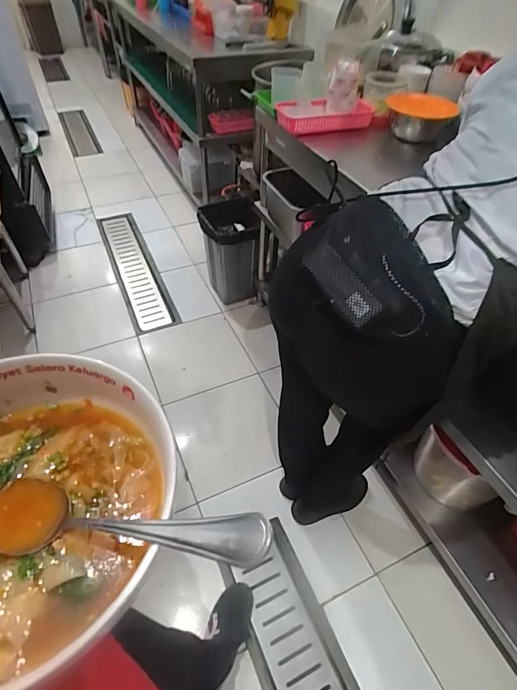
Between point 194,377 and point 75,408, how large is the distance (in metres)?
1.41

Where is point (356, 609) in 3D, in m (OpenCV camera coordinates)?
(0.275, 0.741, 1.110)

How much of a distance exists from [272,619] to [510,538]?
2.204 ft

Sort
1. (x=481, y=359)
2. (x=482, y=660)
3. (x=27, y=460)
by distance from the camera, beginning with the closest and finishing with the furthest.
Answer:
(x=27, y=460) < (x=481, y=359) < (x=482, y=660)

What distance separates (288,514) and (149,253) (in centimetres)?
164.0

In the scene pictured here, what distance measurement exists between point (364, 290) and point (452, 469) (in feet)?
2.62

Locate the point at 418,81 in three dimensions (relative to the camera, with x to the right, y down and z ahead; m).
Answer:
(0.551, -0.904, 1.363)

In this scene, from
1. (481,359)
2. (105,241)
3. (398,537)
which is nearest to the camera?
(481,359)

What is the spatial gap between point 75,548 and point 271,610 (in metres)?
1.09

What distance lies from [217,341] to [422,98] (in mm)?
1197

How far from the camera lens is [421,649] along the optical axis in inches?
42.49

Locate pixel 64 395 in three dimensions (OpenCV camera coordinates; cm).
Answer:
(-13.1, 3.4, 26.9)

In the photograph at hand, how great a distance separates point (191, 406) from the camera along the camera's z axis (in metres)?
1.58

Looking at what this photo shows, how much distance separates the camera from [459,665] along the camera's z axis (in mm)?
1049

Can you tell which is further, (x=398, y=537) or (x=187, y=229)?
(x=187, y=229)

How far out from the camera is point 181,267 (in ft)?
7.35

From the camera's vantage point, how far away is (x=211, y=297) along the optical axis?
2058 mm

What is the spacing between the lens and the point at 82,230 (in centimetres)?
261.6

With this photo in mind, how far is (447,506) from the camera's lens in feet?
3.90

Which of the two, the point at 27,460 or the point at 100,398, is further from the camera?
the point at 100,398

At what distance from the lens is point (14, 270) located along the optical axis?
2.13 m

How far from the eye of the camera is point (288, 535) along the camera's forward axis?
1.24 meters

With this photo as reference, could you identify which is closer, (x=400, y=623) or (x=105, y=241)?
(x=400, y=623)
